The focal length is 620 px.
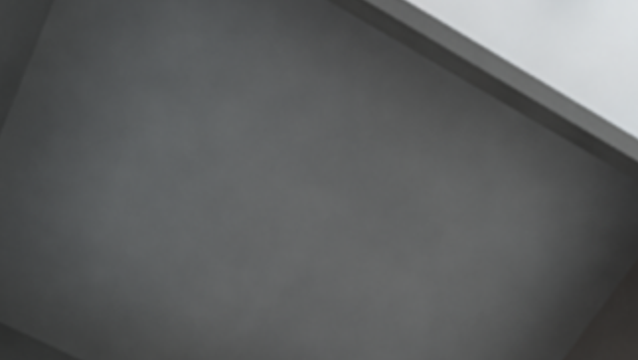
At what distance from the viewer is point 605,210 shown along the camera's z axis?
0.823ft

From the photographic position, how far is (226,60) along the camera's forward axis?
0.768 feet

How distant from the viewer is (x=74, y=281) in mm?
251

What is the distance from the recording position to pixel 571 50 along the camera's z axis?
240 mm

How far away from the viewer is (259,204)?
0.25 m

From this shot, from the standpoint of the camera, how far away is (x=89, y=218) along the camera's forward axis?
246 mm

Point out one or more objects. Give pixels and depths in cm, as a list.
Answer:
- bin (271, 240): 25.0 cm
